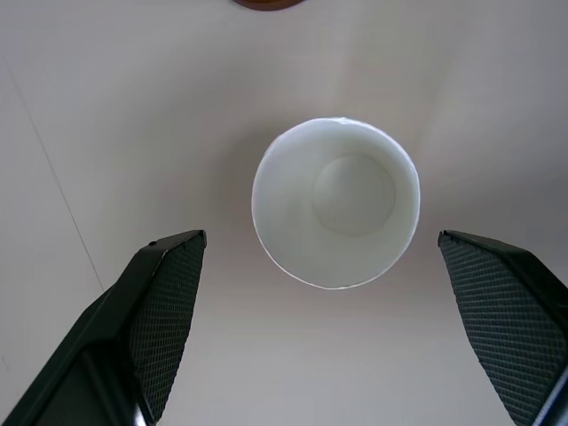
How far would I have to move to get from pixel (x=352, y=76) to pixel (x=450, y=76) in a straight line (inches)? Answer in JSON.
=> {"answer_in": 2.2}
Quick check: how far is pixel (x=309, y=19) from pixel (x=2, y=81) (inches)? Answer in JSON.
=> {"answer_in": 11.0}
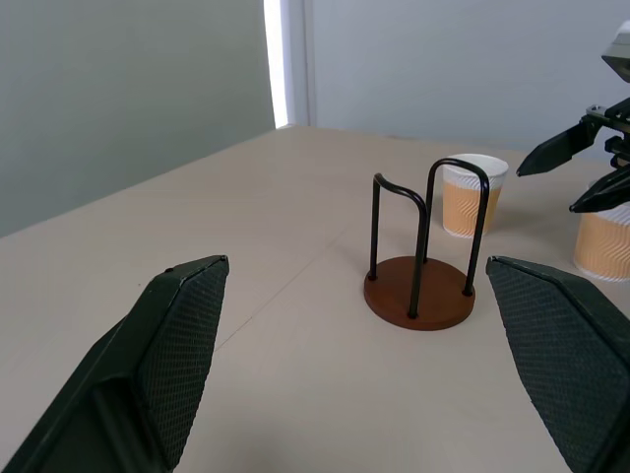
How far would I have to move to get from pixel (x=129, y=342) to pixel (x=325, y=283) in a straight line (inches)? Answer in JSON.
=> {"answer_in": 12.6}
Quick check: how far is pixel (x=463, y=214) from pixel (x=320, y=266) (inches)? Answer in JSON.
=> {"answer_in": 6.7}
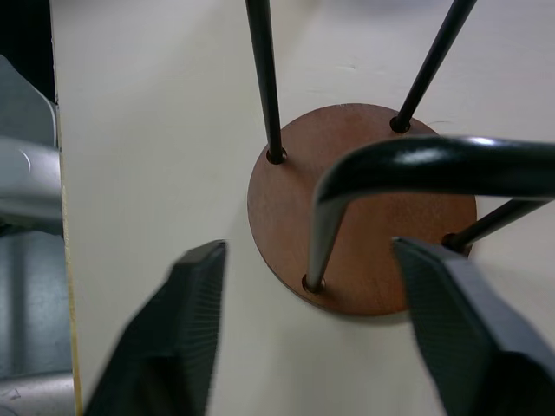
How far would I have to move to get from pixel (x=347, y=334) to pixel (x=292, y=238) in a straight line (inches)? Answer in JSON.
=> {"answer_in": 1.8}
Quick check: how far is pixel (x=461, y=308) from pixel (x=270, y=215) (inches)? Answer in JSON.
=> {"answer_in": 4.1}
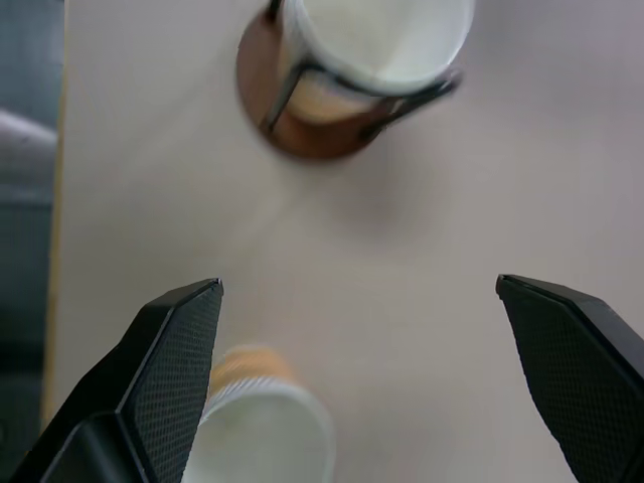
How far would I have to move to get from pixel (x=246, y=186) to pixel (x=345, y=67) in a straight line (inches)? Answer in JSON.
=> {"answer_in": 5.0}
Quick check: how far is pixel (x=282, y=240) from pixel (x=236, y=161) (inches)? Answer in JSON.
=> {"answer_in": 2.4}
